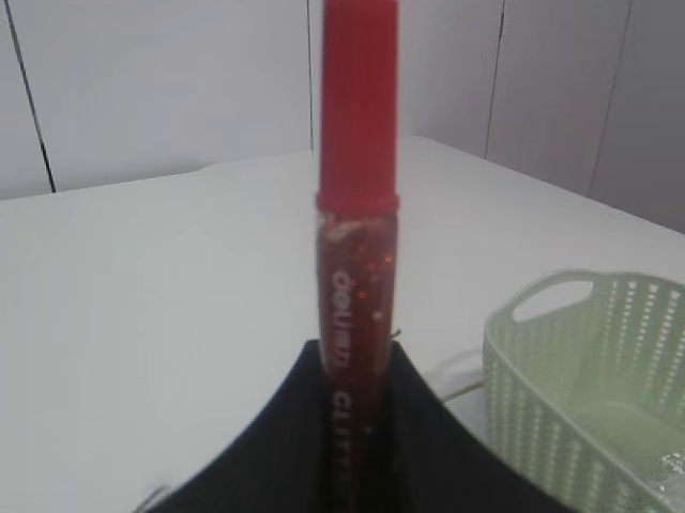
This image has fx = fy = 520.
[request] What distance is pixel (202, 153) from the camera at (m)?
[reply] 0.817 m.
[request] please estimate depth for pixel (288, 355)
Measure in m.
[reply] 0.407 m.
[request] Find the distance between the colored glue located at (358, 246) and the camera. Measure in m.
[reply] 0.081 m.
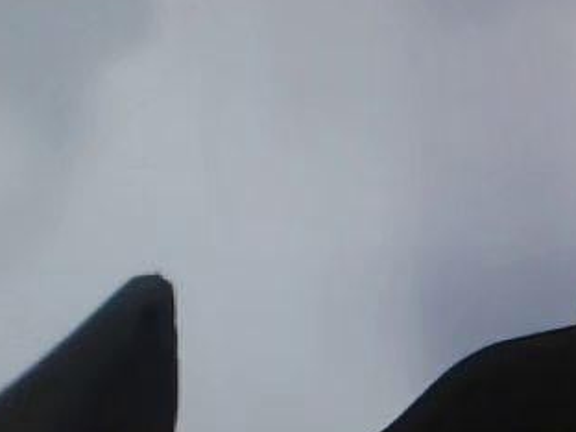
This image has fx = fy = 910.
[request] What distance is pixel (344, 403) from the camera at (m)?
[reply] 0.315 m.
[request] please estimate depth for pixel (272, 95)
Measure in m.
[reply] 0.289 m.
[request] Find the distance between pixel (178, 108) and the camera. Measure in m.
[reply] 0.286 m.
